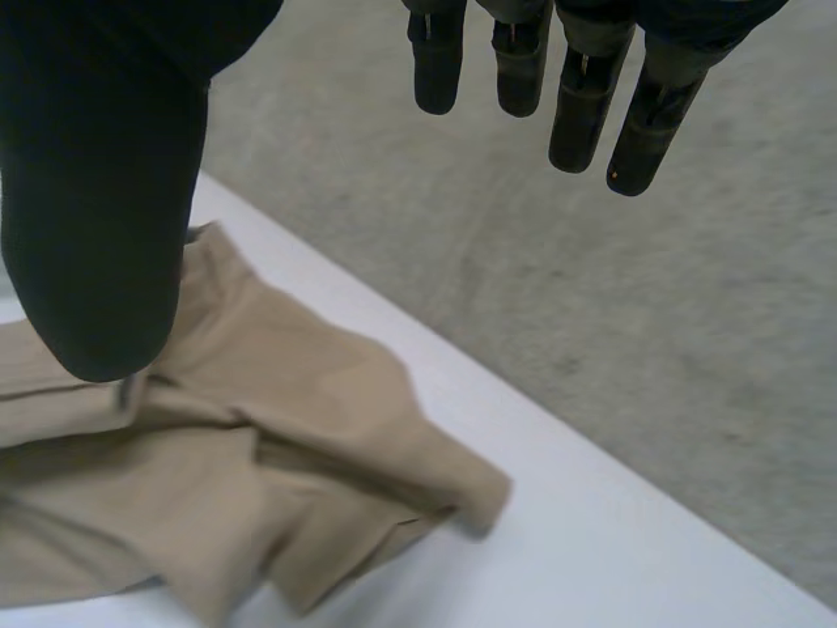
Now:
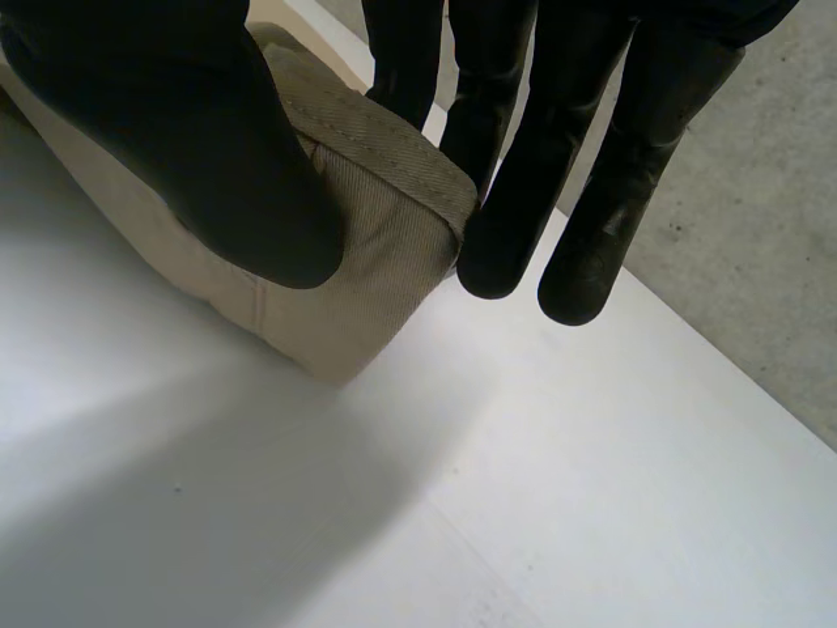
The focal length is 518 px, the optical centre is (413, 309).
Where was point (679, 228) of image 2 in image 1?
[572, 361]
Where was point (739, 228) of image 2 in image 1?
[622, 356]
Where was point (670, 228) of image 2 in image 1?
[564, 362]
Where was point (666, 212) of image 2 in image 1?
[558, 348]
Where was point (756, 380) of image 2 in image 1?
[672, 495]
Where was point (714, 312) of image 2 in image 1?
[620, 434]
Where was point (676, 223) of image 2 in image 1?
[569, 357]
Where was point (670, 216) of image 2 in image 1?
[562, 351]
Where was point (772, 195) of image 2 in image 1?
[642, 326]
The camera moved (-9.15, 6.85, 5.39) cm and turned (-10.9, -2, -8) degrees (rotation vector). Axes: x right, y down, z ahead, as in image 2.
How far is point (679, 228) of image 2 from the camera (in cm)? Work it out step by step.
In image 1: (572, 361)
Lens distortion: small
Without the rotation = (572, 361) rotated by (10.9, 2, 8) degrees = (589, 286)
Disparity in x = 589 - 679 = -90 px
Pixels from centre = 589 - 413 = 176 px
Depth = (focal length * move right - pixels from centre * move ahead) / disparity = (518 * (-9.15) - 176 * 5.39) / (-90) = (-4739.7 - 948.64) / (-90) = -5688.34 / (-90) = 63.2 cm
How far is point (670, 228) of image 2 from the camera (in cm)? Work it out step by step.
In image 1: (564, 362)
Lens distortion: small
Without the rotation = (564, 362) rotated by (10.9, 2, 8) degrees = (581, 285)
Disparity in x = 581 - 670 = -89 px
Pixels from centre = 581 - 413 = 168 px
Depth = (focal length * move right - pixels from centre * move ahead) / disparity = (518 * (-9.15) - 168 * 5.39) / (-89) = (-4739.7 - 905.52) / (-89) = -5645.22 / (-89) = 63.4 cm
